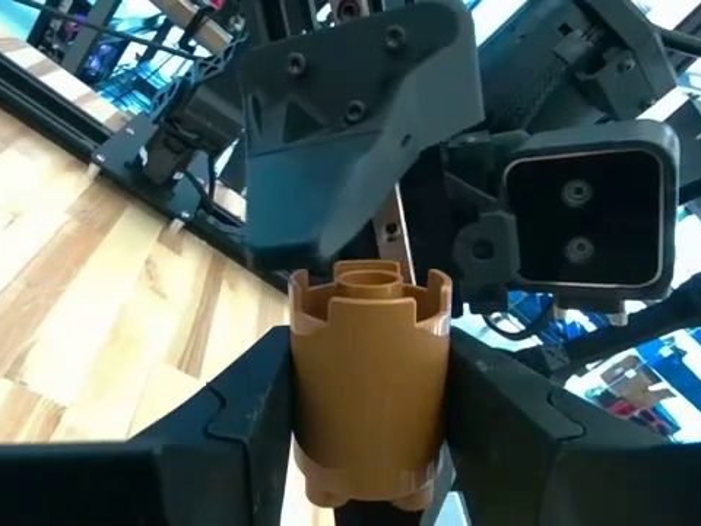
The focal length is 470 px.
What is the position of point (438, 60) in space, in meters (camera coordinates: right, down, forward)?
(0.020, -0.047, 0.111)

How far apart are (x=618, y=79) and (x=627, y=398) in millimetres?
5014

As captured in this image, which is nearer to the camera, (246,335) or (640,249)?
(640,249)

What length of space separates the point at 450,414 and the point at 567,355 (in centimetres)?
81.3

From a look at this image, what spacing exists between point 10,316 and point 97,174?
9.35 inches

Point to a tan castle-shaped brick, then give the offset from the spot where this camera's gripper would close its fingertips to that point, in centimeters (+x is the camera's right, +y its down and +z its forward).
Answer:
(370, 383), offset (-0.1, 0.1, -2.8)

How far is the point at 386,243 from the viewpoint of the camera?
0.445 ft

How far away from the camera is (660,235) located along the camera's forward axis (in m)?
0.146

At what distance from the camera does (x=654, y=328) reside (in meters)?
0.726

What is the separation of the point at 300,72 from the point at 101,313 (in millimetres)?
342

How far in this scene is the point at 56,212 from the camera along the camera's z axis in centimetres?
43.0

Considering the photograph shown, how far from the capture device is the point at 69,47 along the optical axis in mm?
1876

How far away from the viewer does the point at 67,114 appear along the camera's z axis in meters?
0.529

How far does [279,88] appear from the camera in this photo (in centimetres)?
12.1

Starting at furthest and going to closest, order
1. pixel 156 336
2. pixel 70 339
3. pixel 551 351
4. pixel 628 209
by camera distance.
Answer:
pixel 551 351 → pixel 156 336 → pixel 70 339 → pixel 628 209

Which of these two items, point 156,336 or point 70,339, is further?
point 156,336

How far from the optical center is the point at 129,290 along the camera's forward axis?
42.6 cm

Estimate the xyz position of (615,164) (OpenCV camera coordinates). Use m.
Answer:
(0.079, -0.029, 0.145)
